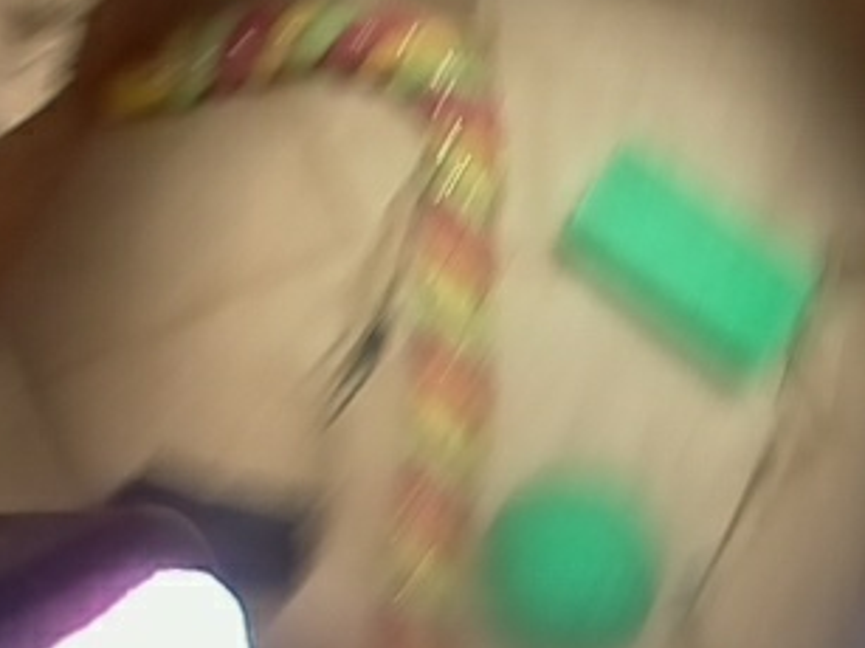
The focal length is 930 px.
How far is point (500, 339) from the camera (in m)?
0.230
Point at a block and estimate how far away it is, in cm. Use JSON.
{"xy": [683, 266], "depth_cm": 23.3}
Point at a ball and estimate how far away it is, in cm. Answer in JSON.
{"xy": [562, 576], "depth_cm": 21.9}
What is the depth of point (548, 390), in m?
0.229
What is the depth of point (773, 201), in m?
0.241
